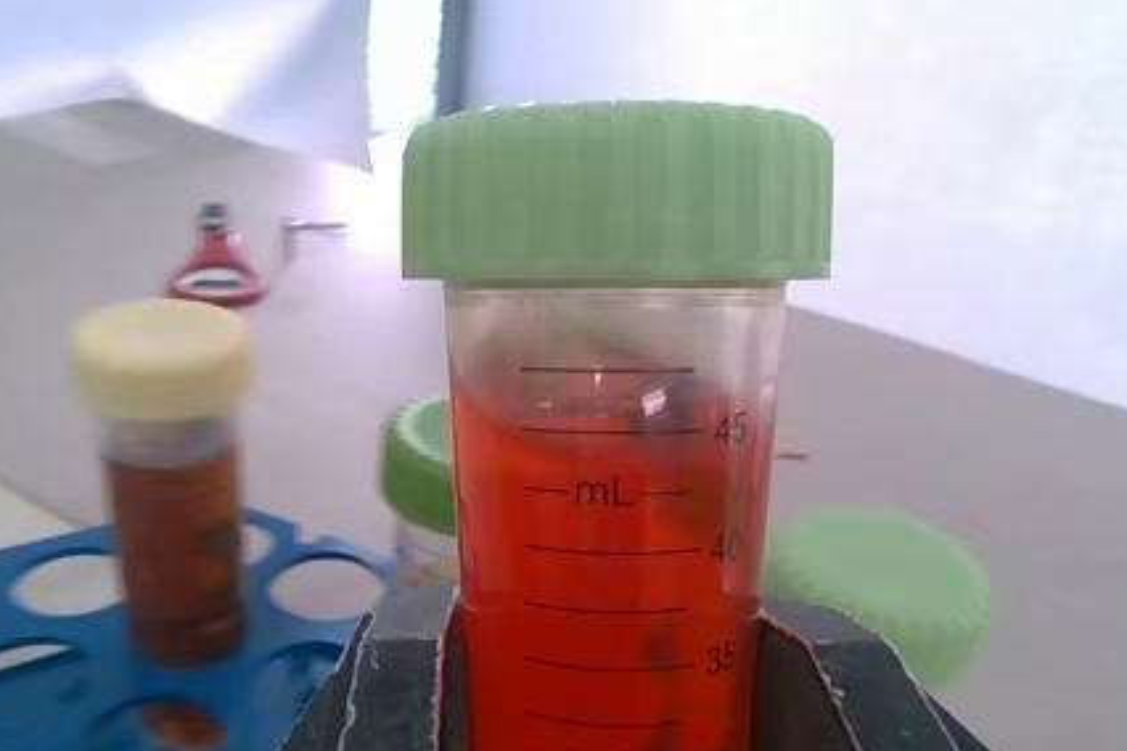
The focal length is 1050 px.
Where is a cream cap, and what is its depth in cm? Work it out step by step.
Pixel: (157, 358)
Opposite edges: (76, 368), (250, 351)
Apparent span = √((250 − 76)² + (368 − 351)²) = 175 px
True span ≈ 3.2 cm
Depth = focal length × true span ÷ apparent span = 1050 × 3.2 ÷ 175 = 19.2 cm
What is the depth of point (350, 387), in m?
0.46
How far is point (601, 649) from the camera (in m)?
0.08
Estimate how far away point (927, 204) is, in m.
0.77
